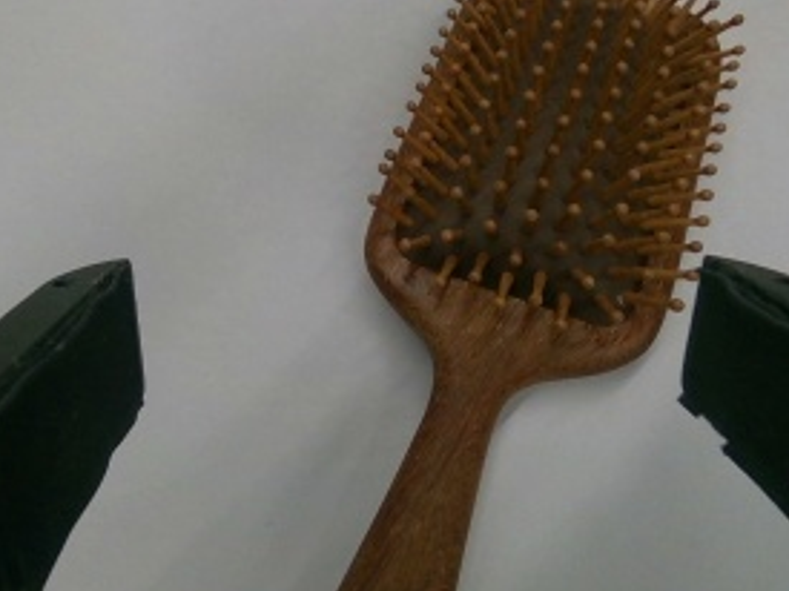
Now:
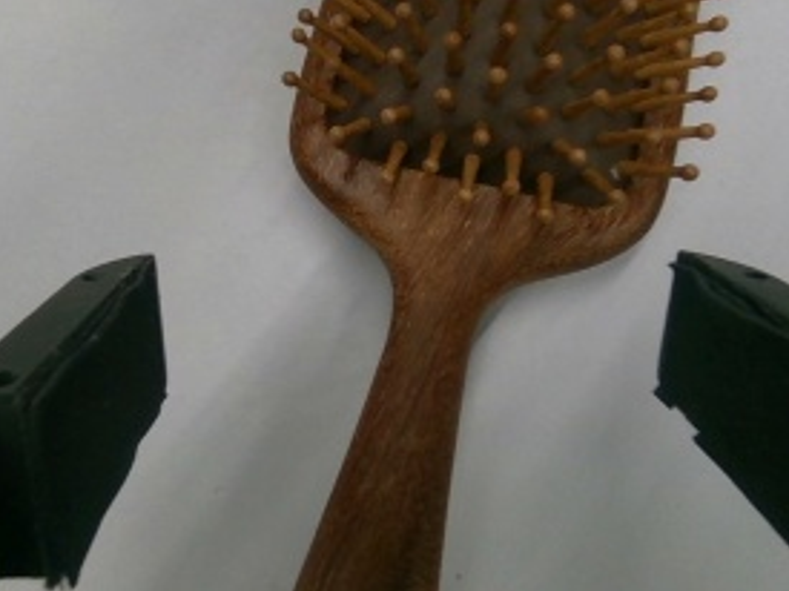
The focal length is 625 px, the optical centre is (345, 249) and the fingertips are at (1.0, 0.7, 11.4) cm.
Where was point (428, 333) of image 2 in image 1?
[460, 409]
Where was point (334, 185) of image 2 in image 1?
[396, 284]
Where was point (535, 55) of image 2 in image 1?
[562, 204]
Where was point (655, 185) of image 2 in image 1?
[653, 313]
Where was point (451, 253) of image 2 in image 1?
[484, 348]
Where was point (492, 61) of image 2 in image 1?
[528, 204]
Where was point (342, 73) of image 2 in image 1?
[413, 199]
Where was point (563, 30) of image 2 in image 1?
[584, 187]
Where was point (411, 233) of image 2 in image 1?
[454, 329]
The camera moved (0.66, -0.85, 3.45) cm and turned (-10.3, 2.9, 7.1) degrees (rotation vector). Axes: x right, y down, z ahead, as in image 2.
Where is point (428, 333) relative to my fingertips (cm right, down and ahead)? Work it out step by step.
Same point in image 1: (460, 409)
Lens distortion: small
Without the rotation = (460, 409) rotated by (10.3, -2.9, -7.1) degrees = (436, 280)
Shift in y = 280 - 333 = -53 px
Pixels from centre = 280 - 249 = 31 px
Depth = (focal length * move down - pixels from centre * move ahead) / shift = (625 * (-0.85) - 31 * 3.45) / (-53) = (-531.25 - 106.95) / (-53) = -638.2 / (-53) = 12.0 cm
Right of the camera = (x - centre x) * depth / focal length = (428 - 345) * 12.0 / 625 = 1.6 cm
Down from the camera = (y - centre y) * depth / focal length = (333 - 249) * 12.0 / 625 = 1.6 cm
From the fingertips = (right, down, depth) - fingertips = (1.6, 1.6, 12.0) - (1.0, 0.7, 11.4) = (0.6, 0.9, 0.6) cm
Between the fingers? maybe
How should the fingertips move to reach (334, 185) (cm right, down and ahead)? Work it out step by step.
Same point in image 1: (396, 284)
Lens distortion: small
Without the rotation = (396, 284) rotated by (10.3, -2.9, -7.1) degrees = (361, 167)
Shift in x = 361 - 334 = 27 px
Pixels from centre = 361 - 345 = 16 px
Depth = (focal length * move right - pixels from centre * move ahead) / shift = (625 * 0.66 - 16 * 3.45) / 27 = (412.5 - 55.2) / 27 = 357.3 / 27 = 13.2 cm
Right of the camera = (x - centre x) * depth / focal length = (334 - 345) * 13.2 / 625 = -0.2 cm
Down from the camera = (y - centre y) * depth / focal length = (185 - 249) * 13.2 / 625 = -1.4 cm
From the fingertips = (right, down, depth) - fingertips = (-0.2, -1.4, 13.2) - (1.0, 0.7, 11.4) = (-1.2, -2.1, 1.8) cm
Between the fingers? no
